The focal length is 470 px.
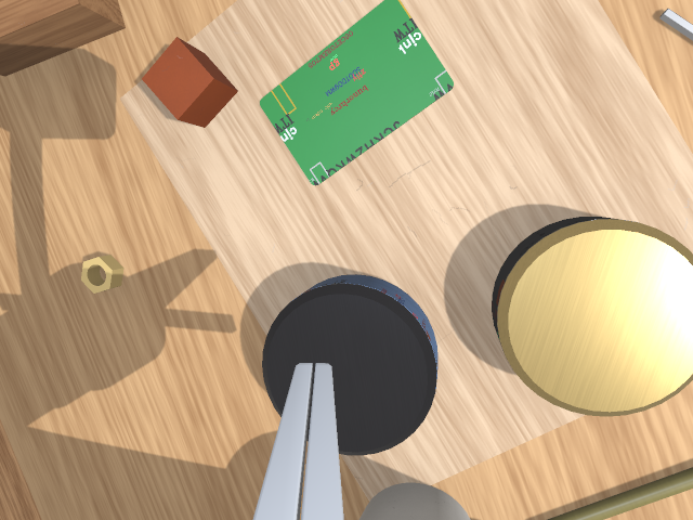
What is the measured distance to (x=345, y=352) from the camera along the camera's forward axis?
21.9 centimetres

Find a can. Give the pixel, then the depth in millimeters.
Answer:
[362, 356], 218 millimeters

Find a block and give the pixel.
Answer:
(190,83)

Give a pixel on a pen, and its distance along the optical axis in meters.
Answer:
(632,497), 0.229 meters

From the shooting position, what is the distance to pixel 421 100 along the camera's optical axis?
230mm

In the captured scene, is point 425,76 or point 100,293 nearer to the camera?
point 425,76

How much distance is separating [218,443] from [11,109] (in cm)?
23.3

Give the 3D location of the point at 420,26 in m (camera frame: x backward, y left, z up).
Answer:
(-0.227, -0.036, 0.112)

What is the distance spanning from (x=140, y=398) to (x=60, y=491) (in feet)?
0.310

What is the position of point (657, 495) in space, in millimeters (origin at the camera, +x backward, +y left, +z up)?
(-225, -149, -113)

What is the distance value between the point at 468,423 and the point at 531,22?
0.650 feet

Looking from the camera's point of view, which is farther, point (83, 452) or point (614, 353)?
point (83, 452)

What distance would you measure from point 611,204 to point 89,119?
0.281 metres

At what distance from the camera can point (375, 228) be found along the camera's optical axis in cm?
24.4

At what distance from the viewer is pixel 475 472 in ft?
0.822

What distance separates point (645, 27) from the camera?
8.20 inches

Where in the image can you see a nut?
(94, 275)

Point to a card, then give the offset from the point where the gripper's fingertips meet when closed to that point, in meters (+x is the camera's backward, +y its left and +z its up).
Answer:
[356, 91], offset (-0.096, -0.015, 0.116)

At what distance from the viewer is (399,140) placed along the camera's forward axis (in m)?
0.236

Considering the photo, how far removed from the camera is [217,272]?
0.873 feet

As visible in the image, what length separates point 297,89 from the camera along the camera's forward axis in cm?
24.2
